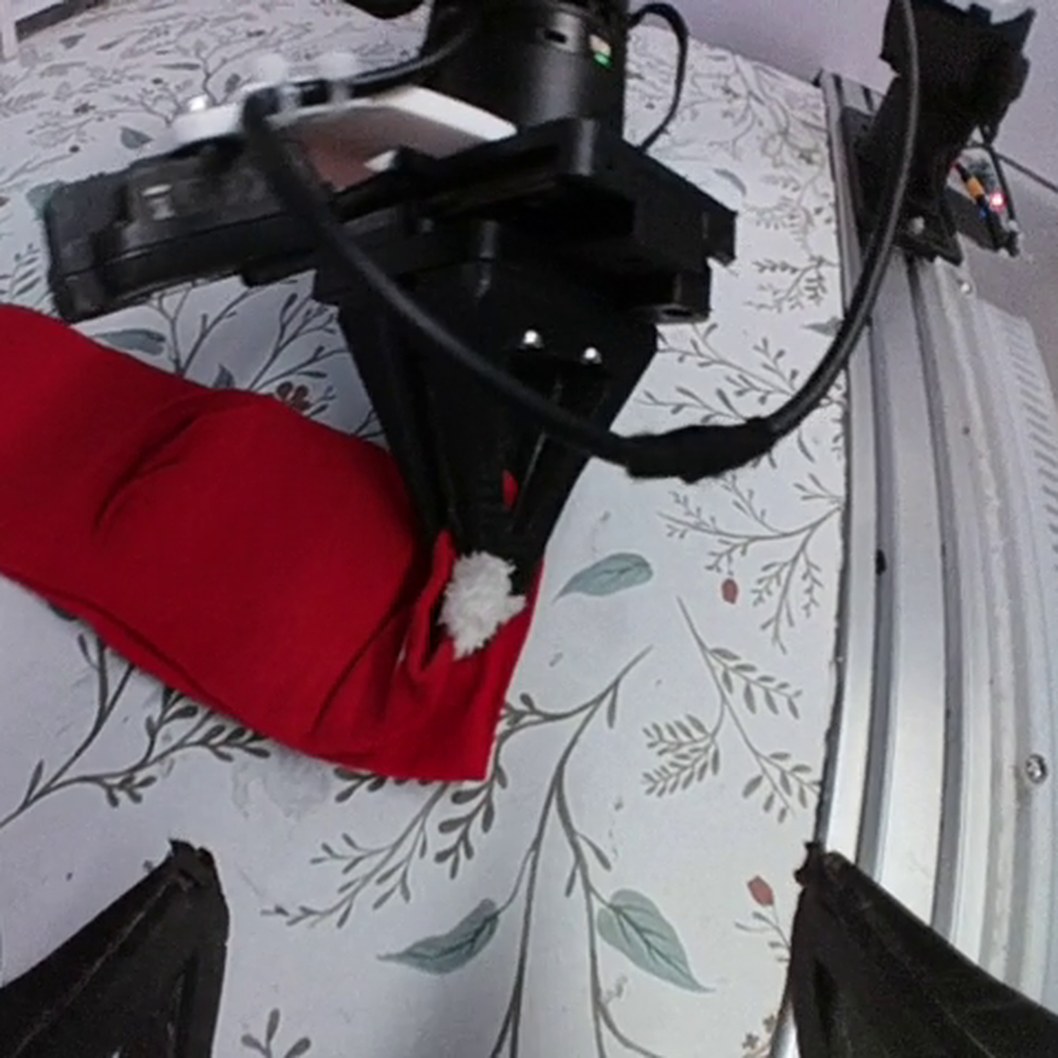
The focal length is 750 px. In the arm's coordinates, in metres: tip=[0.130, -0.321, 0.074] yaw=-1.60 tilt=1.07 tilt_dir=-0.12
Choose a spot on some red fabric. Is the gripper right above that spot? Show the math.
Red fabric: at (232, 541)
Where the gripper would land: (453, 933)
Offset right in the picture ≈ -0.062 m
Offset up in the picture ≈ 0.091 m
Picture right, in the arm's axes = (cos(yaw), sin(yaw)) = (cos(-1.60), sin(-1.60)) = (-0.029, -1.000)
Picture up, in the arm's axes = (-sin(yaw), cos(yaw)) = (1.000, -0.029)
Move = offset right × picture right + offset up × picture up = -0.062 × (-0.029, -1.000) + 0.091 × (1.000, -0.029) = (0.093, 0.059) m
New position = tip + move = (0.130, -0.321) + (0.093, 0.059) = (0.223, -0.262) m
Distance to move = √(0.093² + 0.059²) = 0.110 m
Lined up (within 0.02 m)? 0.110 ≥ 0.02, so no
